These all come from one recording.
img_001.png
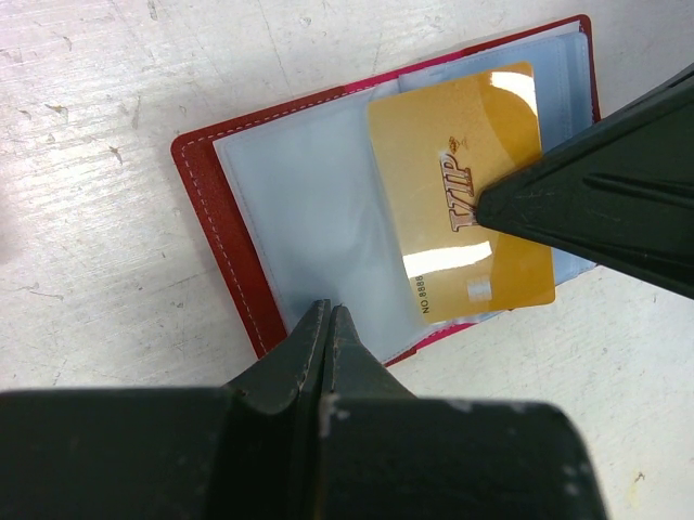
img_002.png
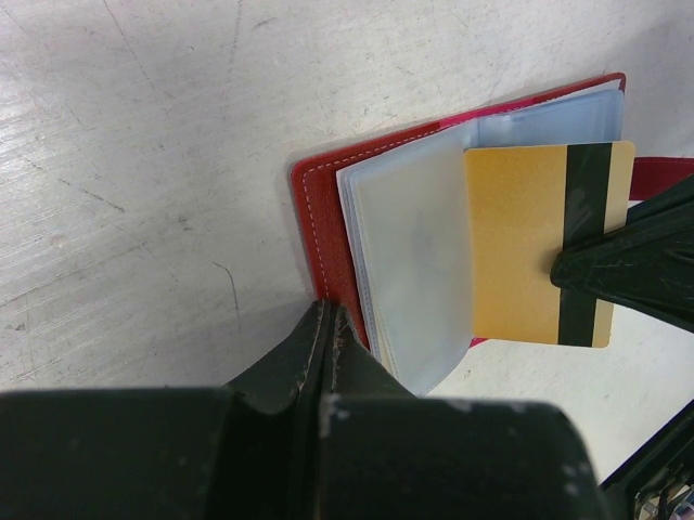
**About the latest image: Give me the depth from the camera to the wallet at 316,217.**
about 13.7 cm

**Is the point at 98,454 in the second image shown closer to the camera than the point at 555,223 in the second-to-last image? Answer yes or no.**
yes

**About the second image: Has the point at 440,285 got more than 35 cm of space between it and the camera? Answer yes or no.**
no

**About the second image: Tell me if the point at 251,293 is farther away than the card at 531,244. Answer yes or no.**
no

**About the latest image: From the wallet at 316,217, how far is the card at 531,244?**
about 8.3 cm

